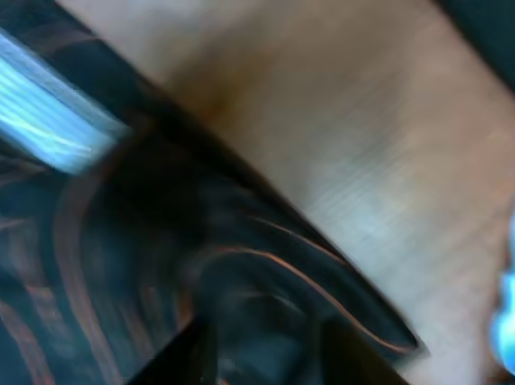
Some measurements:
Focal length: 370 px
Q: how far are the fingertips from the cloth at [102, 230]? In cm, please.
6.0 cm
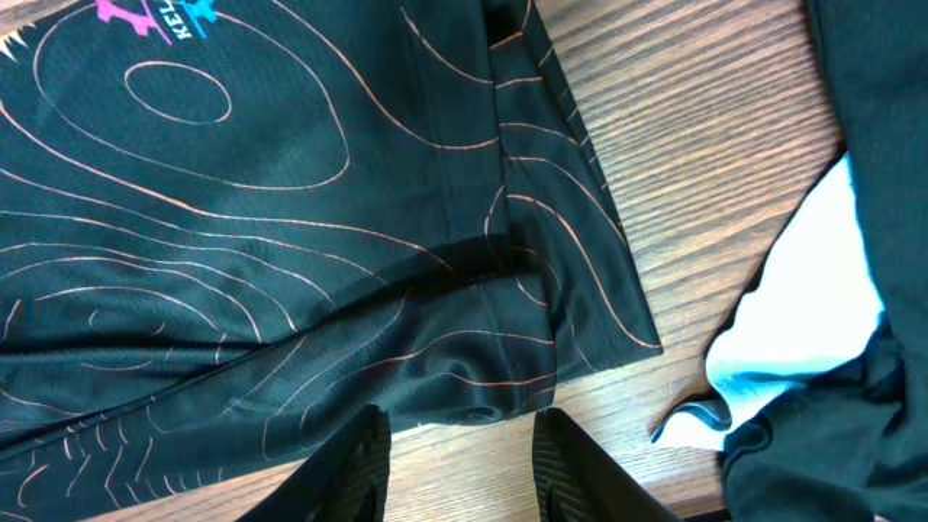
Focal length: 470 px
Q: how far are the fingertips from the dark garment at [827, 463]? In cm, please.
21.5 cm
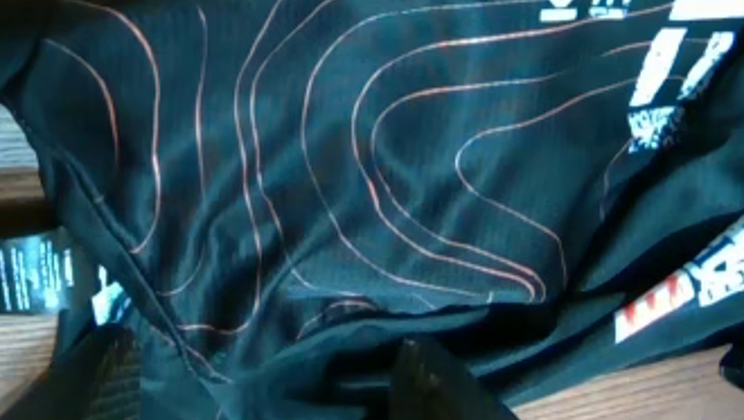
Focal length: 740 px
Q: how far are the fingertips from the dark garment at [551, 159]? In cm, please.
13.5 cm
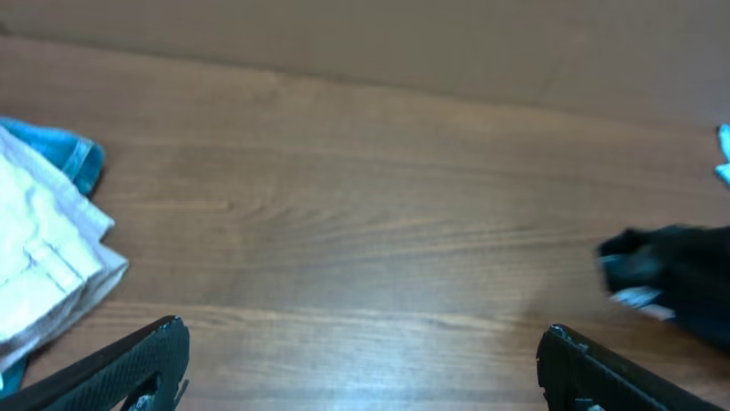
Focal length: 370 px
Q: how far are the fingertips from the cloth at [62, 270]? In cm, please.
29.2 cm
